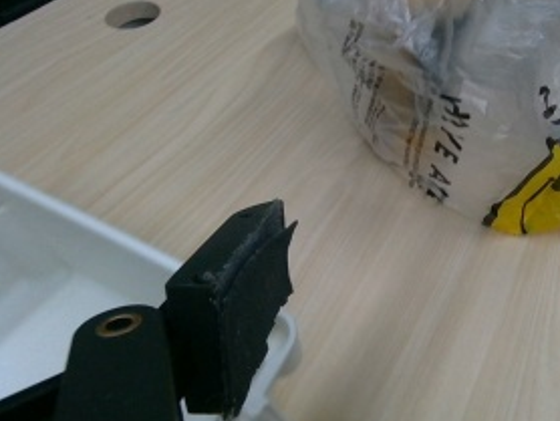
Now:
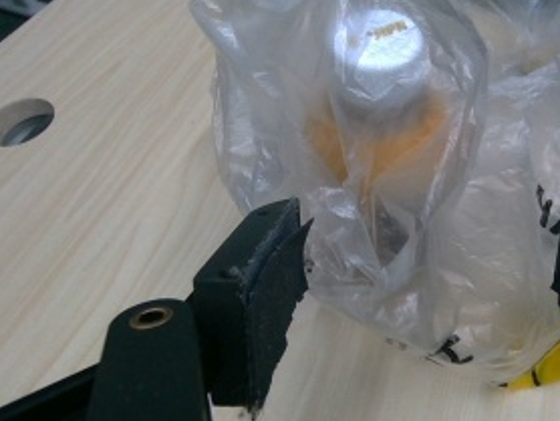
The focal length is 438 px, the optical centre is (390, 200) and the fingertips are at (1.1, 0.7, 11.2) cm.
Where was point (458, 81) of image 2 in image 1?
out of view
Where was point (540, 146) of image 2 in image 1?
[552, 61]
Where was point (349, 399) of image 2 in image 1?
[364, 226]
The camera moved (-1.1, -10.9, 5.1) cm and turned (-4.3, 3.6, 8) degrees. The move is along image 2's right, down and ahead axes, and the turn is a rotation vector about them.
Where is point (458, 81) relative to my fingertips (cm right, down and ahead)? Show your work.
In image 1: out of view, so can't triangulate
Estimated depth ≈ 13.7 cm
Right of the camera = (x - centre x) * depth / focal length = (458 - 390) * 13.7 / 438 = 2.1 cm
Down from the camera = (y - centre y) * depth / focal length = (81 - 200) * 13.7 / 438 = -3.7 cm
Offset = (right, down, depth) - fingertips = (2.1, -3.7, 13.7) - (1.1, 0.7, 11.2) = (1.0, -4.4, 2.5) cm
Would closing now pinch that exact spot? no
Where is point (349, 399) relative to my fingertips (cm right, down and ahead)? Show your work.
In image 1: (364, 226)
Lens distortion: small
Without the rotation = (364, 226) rotated by (4.3, -3.6, -8) degrees = (338, 199)
Shift in y = 199 - 399 = -200 px
Pixels from centre = 199 - 200 = -1 px
Depth = (focal length * move down - pixels from centre * move ahead) / shift = (438 * (-10.9) - (-1) * 5.1) / (-200) = (-4774.2 - (-5.1)) / (-200) = -4769.1 / (-200) = 23.8 cm
Right of the camera = (x - centre x) * depth / focal length = (349 - 390) * 23.8 / 438 = -2.2 cm
Down from the camera = (y - centre y) * depth / focal length = (399 - 200) * 23.8 / 438 = 10.8 cm
Offset = (right, down, depth) - fingertips = (-2.2, 10.8, 23.8) - (1.1, 0.7, 11.2) = (-3.3, 10.1, 12.6) cm
Would closing now pinch that exact spot? no
